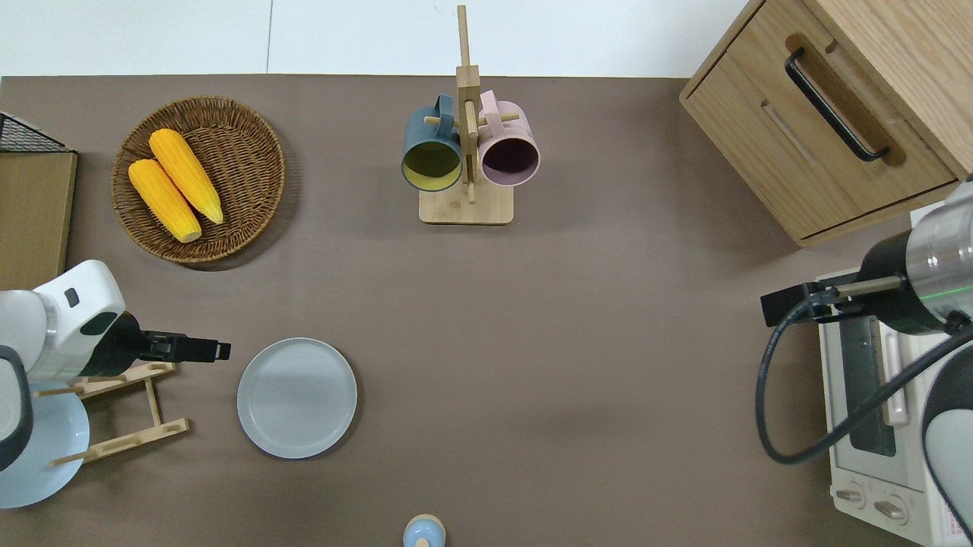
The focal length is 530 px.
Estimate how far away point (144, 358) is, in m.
0.605
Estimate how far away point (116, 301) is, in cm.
50.8
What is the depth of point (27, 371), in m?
0.482
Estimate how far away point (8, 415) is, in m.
0.423
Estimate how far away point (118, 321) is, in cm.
56.1
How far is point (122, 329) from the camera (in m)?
0.562
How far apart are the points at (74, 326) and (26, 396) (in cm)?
7.8
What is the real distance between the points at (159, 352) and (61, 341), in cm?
11.0
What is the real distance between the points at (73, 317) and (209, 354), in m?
0.151
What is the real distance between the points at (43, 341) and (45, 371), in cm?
3.5
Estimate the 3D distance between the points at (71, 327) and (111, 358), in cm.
6.8
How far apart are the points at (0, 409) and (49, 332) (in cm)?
8.8
